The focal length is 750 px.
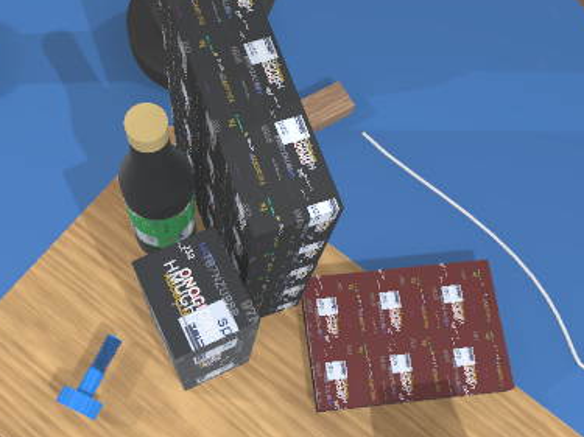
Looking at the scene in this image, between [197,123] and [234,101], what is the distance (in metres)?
0.072

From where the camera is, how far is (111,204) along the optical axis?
28.98 inches

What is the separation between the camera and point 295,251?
525 millimetres

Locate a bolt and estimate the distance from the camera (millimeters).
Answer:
[91, 381], 650 millimeters

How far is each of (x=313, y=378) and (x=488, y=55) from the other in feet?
1.317

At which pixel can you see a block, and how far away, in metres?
(327, 106), 0.775 metres

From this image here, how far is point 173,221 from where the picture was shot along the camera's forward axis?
2.059 feet

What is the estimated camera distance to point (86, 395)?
0.637m

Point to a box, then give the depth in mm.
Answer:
(198,307), 520 mm

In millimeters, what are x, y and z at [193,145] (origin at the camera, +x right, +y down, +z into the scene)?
(-80, -59, 610)

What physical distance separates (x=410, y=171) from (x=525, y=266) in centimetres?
14.7

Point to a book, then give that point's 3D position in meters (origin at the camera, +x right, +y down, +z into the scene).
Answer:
(404, 336), at (0.103, 0.110, 0.697)

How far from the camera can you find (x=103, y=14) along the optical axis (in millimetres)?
808

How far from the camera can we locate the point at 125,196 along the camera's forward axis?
23.45 inches

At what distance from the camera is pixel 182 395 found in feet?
2.232

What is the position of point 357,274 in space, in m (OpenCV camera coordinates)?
(0.061, 0.053, 0.713)

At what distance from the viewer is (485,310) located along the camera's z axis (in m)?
0.714
